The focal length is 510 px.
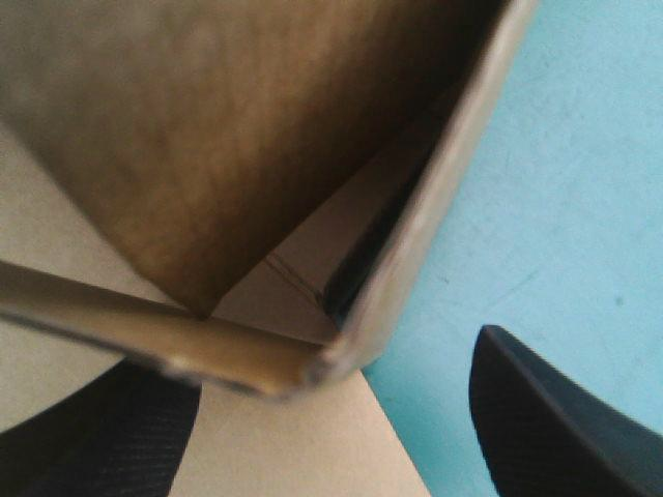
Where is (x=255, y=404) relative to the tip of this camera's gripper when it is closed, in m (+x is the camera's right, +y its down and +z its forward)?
(-0.033, 0.043, 0.092)

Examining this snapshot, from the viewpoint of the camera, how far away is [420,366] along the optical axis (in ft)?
0.712

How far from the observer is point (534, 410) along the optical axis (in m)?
0.090

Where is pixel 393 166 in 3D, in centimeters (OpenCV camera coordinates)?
(3.0, -2.8, 24.3)

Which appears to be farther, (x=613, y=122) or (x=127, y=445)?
(x=613, y=122)

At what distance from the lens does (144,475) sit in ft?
0.300

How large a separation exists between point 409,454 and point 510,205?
11.7 cm

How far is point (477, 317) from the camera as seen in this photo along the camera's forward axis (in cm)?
22.3

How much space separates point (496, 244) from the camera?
0.231 m

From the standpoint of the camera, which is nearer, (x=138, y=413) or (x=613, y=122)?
(x=138, y=413)

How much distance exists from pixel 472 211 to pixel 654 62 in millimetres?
119

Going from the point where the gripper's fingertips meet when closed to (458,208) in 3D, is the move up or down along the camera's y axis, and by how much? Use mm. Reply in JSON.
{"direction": "up", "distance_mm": 39}

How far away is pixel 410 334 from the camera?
0.221 metres

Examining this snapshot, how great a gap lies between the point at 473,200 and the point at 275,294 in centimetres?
10.1

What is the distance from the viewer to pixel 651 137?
242 mm

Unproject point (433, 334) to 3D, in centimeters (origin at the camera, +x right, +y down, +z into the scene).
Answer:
(4.4, 4.8, 22.1)

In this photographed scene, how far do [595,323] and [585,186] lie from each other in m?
0.062

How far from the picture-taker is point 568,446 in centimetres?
7.7

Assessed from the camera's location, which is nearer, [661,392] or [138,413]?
[138,413]

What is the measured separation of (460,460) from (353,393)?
49 millimetres

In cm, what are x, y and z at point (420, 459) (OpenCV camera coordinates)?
(3.6, 9.5, 20.7)

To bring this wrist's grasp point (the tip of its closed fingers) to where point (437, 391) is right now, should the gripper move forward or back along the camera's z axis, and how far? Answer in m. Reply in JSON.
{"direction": "forward", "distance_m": 0.091}

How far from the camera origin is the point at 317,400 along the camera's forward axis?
0.214 m

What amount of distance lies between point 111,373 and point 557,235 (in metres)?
0.199

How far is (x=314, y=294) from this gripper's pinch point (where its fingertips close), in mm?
105
